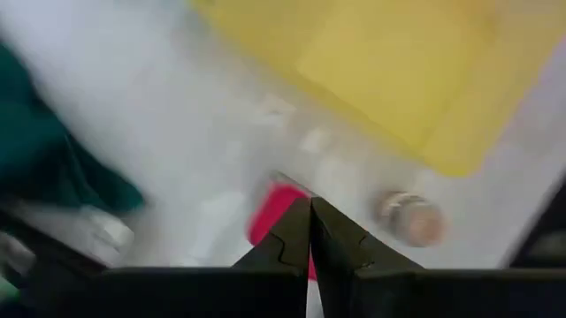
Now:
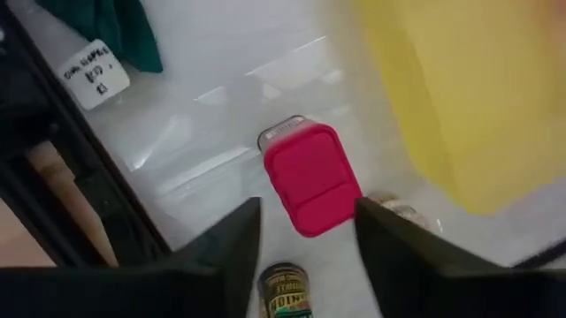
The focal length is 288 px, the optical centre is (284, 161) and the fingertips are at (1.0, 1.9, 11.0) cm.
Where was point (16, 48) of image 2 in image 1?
[39, 248]
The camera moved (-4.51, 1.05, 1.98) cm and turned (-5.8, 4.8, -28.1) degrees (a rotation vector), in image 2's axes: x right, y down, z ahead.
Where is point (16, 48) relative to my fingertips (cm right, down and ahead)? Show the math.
Same point in image 1: (39, 248)
Lens distortion: too large to triangulate
Depth by eye: about 19.7 cm
Right of the camera: about -18.6 cm
Down from the camera: about -7.9 cm
Offset = (right, down, depth) - fingertips = (-18.6, -7.9, 19.7) - (1.0, 1.9, 11.0) = (-19.6, -9.8, 8.7) cm
Between the fingers? no
